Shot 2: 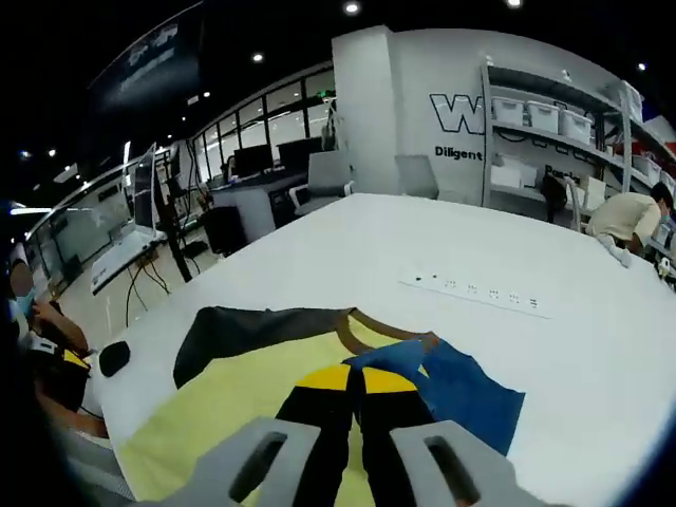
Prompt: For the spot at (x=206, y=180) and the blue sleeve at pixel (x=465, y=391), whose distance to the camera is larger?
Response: Of the spot at (x=206, y=180) and the blue sleeve at pixel (x=465, y=391), the camera is farther from the spot at (x=206, y=180).

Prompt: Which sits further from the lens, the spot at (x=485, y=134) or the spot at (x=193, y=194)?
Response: Between the spot at (x=193, y=194) and the spot at (x=485, y=134), the one lying at greater depth is the spot at (x=193, y=194).

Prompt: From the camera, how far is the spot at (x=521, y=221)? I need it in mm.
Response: In camera coordinates, the spot at (x=521, y=221) has a depth of 635 mm.

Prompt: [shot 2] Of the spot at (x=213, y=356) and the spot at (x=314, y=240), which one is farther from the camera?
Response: Of the spot at (x=314, y=240) and the spot at (x=213, y=356), the camera is farther from the spot at (x=314, y=240).

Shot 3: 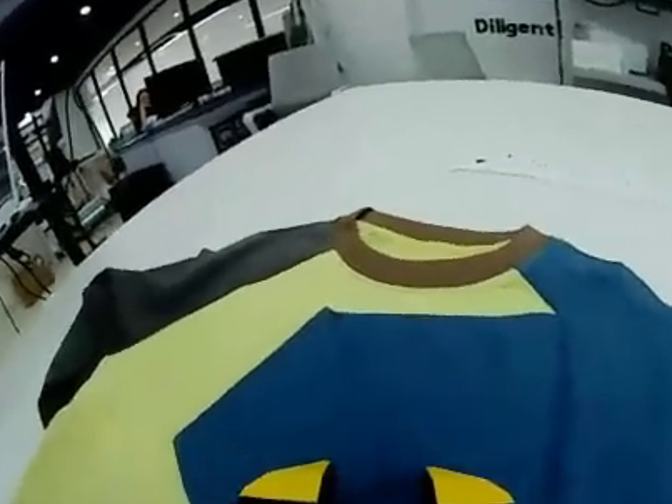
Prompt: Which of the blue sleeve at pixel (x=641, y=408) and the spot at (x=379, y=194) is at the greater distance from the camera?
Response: Of the blue sleeve at pixel (x=641, y=408) and the spot at (x=379, y=194), the more distant from the viewpoint is the spot at (x=379, y=194).

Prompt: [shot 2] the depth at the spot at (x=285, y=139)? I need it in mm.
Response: The distance between the lens and the spot at (x=285, y=139) is 3367 mm.

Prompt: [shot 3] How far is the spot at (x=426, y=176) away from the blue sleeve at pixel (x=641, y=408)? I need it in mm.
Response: The estimated distance from the blue sleeve at pixel (x=641, y=408) to the spot at (x=426, y=176) is 270 mm.

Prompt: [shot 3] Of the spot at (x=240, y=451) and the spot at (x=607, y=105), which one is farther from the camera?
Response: Of the spot at (x=607, y=105) and the spot at (x=240, y=451), the one with the larger depth is the spot at (x=607, y=105).

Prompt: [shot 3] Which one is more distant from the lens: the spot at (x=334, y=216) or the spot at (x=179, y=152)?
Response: From the camera's viewpoint, the farther of the spot at (x=334, y=216) and the spot at (x=179, y=152) is the spot at (x=179, y=152).

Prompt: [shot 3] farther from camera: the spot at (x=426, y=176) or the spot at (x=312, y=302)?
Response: Of the pair the spot at (x=426, y=176) and the spot at (x=312, y=302), the one farther out is the spot at (x=426, y=176).

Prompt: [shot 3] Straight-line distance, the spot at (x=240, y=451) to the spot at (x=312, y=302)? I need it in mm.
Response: In the real scene, the spot at (x=240, y=451) and the spot at (x=312, y=302) are separated by 96 mm, point to point.

